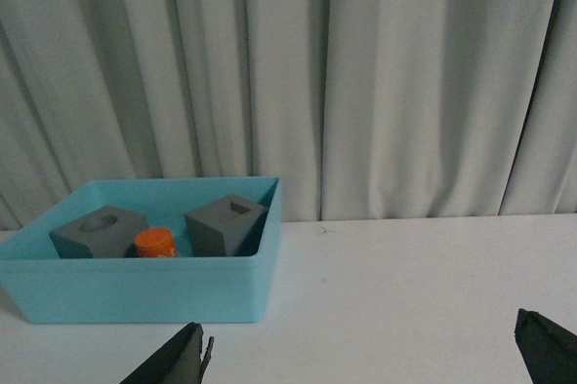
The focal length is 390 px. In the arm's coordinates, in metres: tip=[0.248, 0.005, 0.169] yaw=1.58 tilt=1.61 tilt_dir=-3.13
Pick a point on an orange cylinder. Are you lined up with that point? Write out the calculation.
Orange cylinder: at (154, 243)
Spot straight below the gripper: below the picture
Error right in the picture ≈ -0.217 m
Error up in the picture ≈ 0.354 m
Picture right, in the arm's axes = (cos(yaw), sin(yaw)) = (cos(1.58), sin(1.58)) = (-0.009, 1.000)
Picture up, in the arm's axes = (-sin(yaw), cos(yaw)) = (-1.000, -0.009)
Move = error right × picture right + error up × picture up = -0.217 × (-0.009, 1.000) + 0.354 × (-1.000, -0.009) = (-0.352, -0.220) m
Target = tip + move = (0.248, 0.005) + (-0.352, -0.220) = (-0.104, -0.215) m
Length of the move = √((-0.352)² + (-0.220)²) = 0.415 m
Lined up (within 0.02 m)? 0.415 ≥ 0.02, so no
